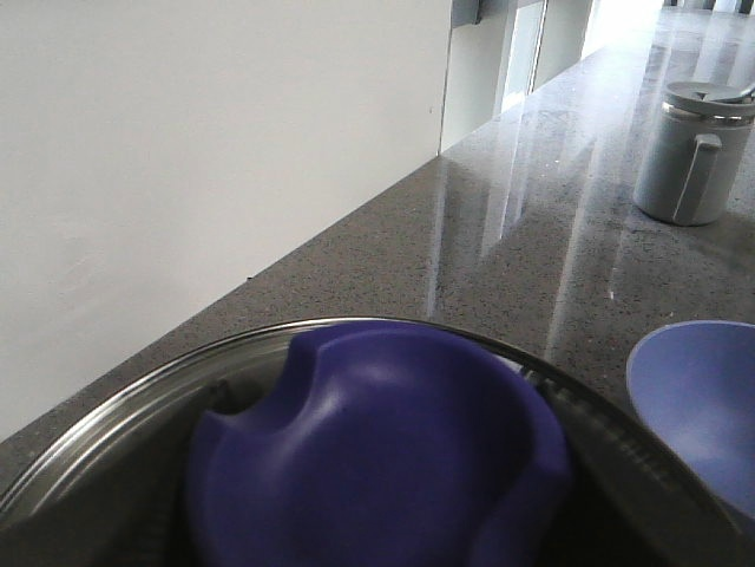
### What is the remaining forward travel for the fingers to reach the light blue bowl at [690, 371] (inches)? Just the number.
8.5

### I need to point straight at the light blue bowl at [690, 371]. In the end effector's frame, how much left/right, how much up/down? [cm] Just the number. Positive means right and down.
[+19.7, +12.0]

